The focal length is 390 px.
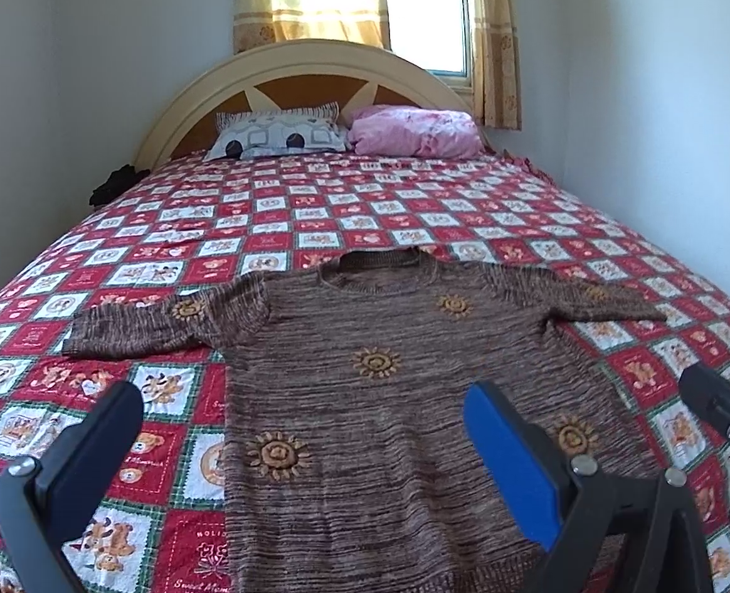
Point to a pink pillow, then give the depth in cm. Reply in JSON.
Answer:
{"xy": [413, 132], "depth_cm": 147.0}

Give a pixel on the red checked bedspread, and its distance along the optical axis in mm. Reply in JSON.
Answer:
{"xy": [62, 348], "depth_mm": 369}

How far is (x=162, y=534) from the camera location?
22.1cm

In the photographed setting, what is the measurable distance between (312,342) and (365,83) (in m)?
1.648

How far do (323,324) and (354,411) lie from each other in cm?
15.1

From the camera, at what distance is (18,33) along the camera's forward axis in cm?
89.7

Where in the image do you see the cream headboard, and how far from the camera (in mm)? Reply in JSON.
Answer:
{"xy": [313, 63], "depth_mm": 1586}

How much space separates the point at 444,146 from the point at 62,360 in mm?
1488

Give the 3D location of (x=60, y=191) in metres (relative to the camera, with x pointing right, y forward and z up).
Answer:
(-1.601, 1.509, 0.549)

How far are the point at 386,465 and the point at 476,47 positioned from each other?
2029mm

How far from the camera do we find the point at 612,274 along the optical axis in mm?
630

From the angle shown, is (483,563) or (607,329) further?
(607,329)

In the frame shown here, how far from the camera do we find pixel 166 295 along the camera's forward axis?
530 mm

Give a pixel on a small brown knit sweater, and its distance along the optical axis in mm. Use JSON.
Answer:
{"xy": [375, 411], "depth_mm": 355}

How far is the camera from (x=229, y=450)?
295mm

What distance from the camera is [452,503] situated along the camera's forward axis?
267 mm

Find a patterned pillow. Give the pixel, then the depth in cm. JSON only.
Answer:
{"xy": [278, 135], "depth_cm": 148.5}

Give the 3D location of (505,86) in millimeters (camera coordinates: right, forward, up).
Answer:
(804, 1745, 1090)

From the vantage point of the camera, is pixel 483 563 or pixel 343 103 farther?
pixel 343 103

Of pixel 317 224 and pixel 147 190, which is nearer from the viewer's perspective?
pixel 317 224

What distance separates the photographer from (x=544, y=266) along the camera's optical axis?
651 mm

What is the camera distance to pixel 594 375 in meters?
0.366
